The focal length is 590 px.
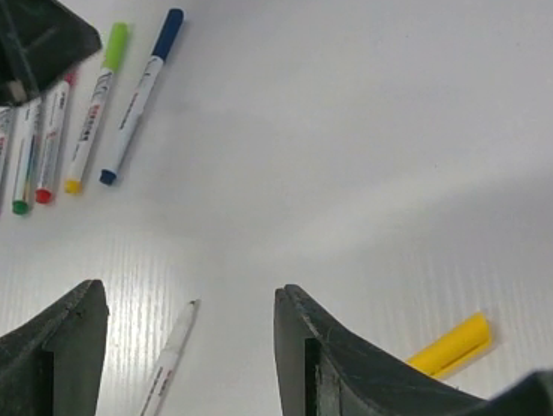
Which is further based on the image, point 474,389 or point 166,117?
point 166,117

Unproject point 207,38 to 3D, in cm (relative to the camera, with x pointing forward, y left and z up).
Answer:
(41.9, 5.0, 12.1)

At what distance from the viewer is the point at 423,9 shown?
37.2 cm

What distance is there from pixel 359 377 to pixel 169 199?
0.977ft

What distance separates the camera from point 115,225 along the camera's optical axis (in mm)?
375

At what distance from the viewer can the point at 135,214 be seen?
37.4cm

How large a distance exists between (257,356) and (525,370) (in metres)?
0.127

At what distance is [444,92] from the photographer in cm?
34.3

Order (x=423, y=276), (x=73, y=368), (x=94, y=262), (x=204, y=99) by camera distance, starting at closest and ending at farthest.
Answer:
(x=73, y=368) < (x=423, y=276) < (x=94, y=262) < (x=204, y=99)

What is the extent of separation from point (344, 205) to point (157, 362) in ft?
0.447

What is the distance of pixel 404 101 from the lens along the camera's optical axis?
34.9cm

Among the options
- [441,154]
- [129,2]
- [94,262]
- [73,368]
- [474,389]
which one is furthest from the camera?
[129,2]

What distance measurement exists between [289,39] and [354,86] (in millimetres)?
62

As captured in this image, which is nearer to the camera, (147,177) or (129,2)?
(147,177)

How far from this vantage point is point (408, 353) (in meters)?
0.289

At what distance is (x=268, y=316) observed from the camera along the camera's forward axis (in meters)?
0.318

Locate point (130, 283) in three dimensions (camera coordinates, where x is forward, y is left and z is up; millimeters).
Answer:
(353, 90, -46)

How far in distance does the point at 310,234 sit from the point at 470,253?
83 millimetres

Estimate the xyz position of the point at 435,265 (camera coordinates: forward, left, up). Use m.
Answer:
(0.303, -0.079, -0.029)

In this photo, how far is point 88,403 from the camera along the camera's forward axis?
126 millimetres

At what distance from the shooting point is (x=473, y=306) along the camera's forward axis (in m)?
0.290

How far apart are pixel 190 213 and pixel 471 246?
0.530 feet

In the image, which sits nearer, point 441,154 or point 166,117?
point 441,154
